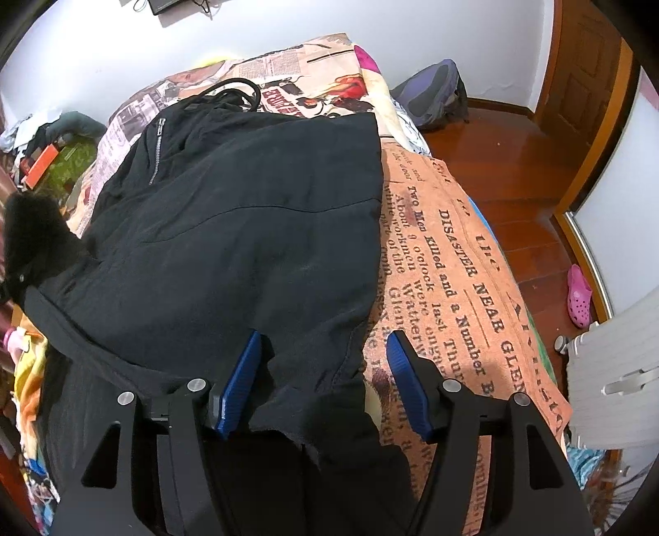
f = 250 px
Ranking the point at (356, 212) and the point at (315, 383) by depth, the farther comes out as the point at (356, 212).
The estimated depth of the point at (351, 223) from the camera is 148 millimetres.
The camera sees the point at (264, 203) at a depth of 153 millimetres.
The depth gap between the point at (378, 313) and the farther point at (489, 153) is 838 millimetres.
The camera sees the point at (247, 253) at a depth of 139 millimetres.
